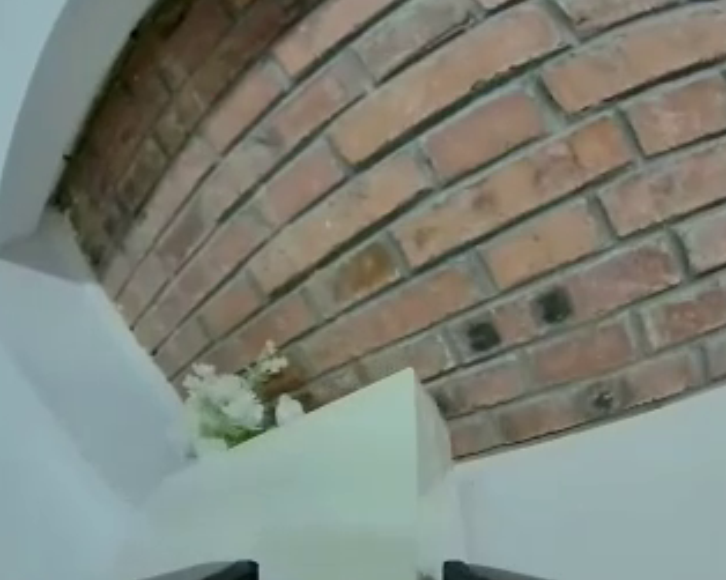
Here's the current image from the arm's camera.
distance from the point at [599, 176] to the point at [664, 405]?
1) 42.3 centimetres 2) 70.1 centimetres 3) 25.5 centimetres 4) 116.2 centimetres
3
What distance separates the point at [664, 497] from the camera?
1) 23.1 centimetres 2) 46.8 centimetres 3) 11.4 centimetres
1
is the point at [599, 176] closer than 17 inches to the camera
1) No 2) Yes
2
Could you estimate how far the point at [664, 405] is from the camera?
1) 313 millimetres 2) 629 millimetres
1
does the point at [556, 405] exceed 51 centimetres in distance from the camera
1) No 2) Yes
1
